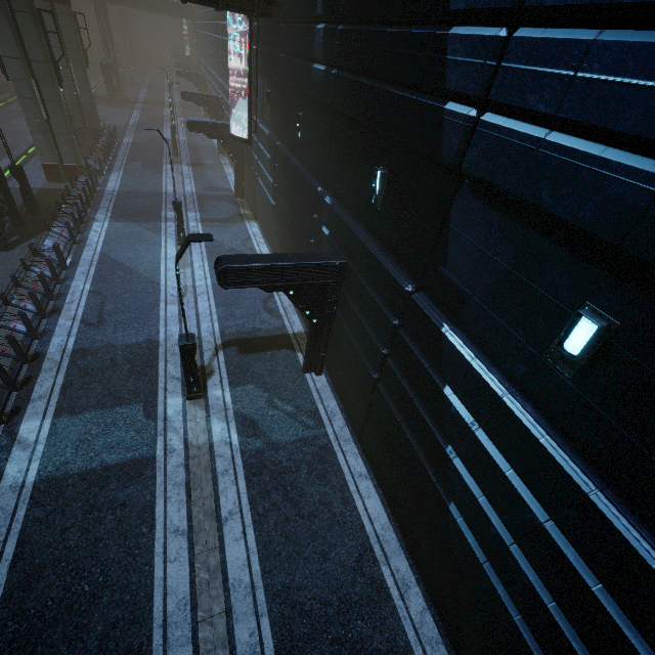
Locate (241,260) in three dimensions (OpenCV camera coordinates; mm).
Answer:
(-2263, -1754, 8570)

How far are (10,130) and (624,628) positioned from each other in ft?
164

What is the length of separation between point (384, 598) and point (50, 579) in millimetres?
7310

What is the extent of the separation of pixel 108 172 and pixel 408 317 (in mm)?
28104

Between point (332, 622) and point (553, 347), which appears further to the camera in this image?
point (332, 622)

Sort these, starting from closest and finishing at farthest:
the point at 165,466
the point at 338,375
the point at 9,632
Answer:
the point at 9,632 < the point at 165,466 < the point at 338,375

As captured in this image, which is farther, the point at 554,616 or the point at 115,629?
the point at 115,629

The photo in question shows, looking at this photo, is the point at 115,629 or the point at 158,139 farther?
the point at 158,139

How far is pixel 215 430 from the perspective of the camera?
10195 mm

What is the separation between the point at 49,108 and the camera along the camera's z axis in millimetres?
19656

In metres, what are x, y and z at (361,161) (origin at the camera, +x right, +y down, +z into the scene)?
(0.89, -4.33, 8.53)

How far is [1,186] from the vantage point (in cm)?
1588

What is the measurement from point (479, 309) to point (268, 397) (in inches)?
315

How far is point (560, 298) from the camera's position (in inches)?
166

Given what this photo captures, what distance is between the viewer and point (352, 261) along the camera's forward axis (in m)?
9.41

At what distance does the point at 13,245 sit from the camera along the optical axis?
15.9 meters

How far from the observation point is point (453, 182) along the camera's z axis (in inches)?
224

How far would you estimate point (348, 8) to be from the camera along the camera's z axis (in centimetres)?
792

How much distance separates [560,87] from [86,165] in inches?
1158

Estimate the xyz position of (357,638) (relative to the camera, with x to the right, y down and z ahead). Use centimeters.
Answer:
(65, 666, 703)

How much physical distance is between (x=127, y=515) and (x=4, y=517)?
2.67 metres

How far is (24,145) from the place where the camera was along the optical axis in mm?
27375

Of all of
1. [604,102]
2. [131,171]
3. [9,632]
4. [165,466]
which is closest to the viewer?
[604,102]
